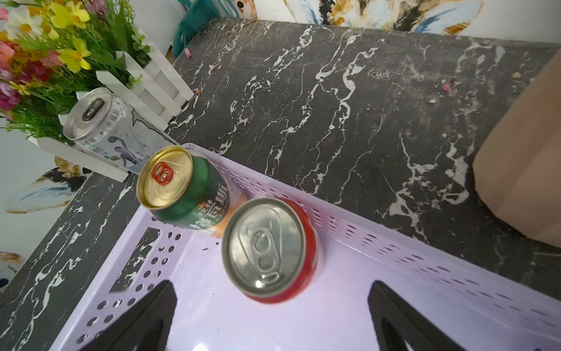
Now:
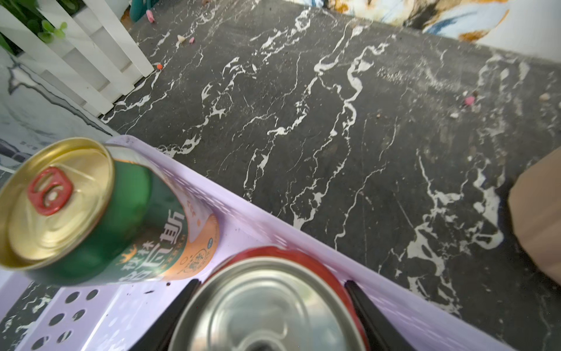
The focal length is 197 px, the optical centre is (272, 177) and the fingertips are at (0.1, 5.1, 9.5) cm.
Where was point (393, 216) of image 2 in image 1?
[378, 186]
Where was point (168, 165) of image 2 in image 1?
[217, 159]
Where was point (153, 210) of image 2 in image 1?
[210, 184]
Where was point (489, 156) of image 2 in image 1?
[461, 132]
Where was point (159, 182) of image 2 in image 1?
[213, 168]
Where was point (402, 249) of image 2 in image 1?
[385, 209]
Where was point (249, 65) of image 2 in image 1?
[265, 81]
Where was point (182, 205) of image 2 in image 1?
[225, 182]
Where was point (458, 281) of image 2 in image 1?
[429, 229]
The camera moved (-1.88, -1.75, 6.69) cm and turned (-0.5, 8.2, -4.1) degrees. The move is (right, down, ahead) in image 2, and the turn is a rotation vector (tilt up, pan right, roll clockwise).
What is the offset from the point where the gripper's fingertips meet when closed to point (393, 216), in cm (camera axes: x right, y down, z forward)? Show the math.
Match in image 1: (378, 186)
Lens distortion: small
Corrected for the turn = (378, 186) rotated by (0.5, -8.2, 4.1) degrees = (343, 190)
Disparity in x = 343 - 393 = -50 px
Pixels from centre = 343 - 272 = 71 px
Depth = (focal length · move right - pixels from centre · move ahead) / disparity = (197 · (-1.88) - 71 · 6.69) / (-50) = (-370.36 - 474.99) / (-50) = -845.35 / (-50) = 16.9 cm
Right of the camera ≈ 10.4 cm
Down from the camera ≈ 3.1 cm
Offset = (right, down, depth) - fingertips = (10.4, 3.1, 16.9) - (0.1, 5.1, 9.5) = (10.3, -2.0, 7.4) cm
Would closing now pinch that exact spot? no
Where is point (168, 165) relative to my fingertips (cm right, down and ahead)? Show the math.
Match in image 1: (217, 159)
Lens distortion: small, but non-square pixels can throw off triangulation
Depth ≈ 12.5 cm
Right of the camera = (x - centre x) · depth / focal length = (168 - 272) · 12.5 / 197 = -6.6 cm
Down from the camera = (y - centre y) · depth / focal length = (165 - 177) · 12.5 / 197 = -0.8 cm
Offset = (right, down, depth) - fingertips = (-6.6, -0.8, 12.5) - (0.1, 5.1, 9.5) = (-6.7, -5.9, 3.0) cm
Would closing now pinch that exact spot? no
